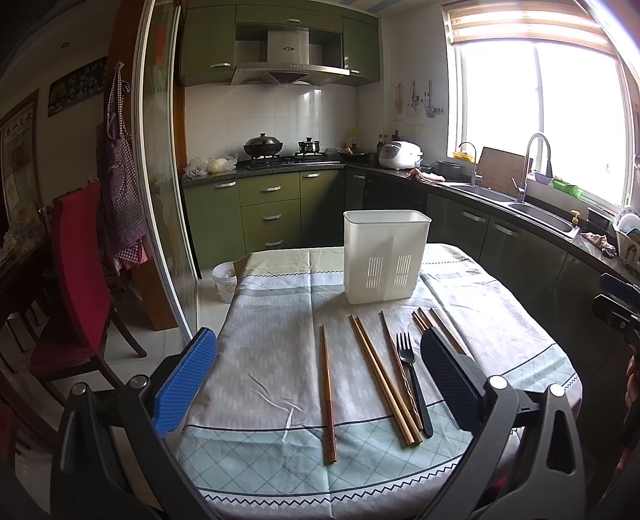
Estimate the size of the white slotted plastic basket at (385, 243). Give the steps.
Real span ≈ 16.4 cm
Edges: (387, 210), (387, 299)
Span in the image = 299 - 210 = 89 px
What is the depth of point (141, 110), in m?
0.54
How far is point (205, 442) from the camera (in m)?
0.20
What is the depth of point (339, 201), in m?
2.02
